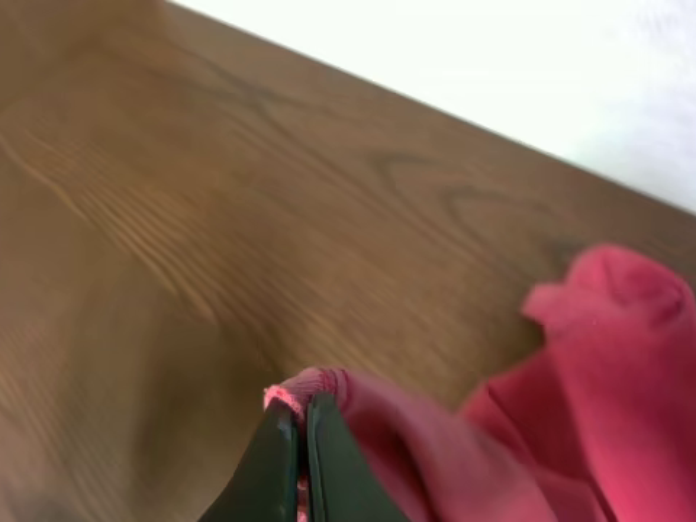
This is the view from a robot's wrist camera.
[INFO] the surface at 19,495 distance from lens: 37 cm
[INFO] the surface at 431,171 distance from lens: 51 cm
[INFO] the surface at 312,206 distance from lens: 50 cm
